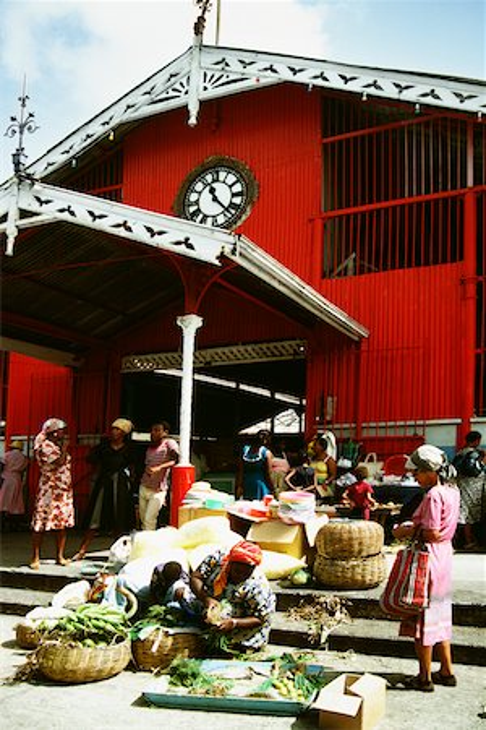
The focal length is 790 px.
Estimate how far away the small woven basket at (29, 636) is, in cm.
622.7
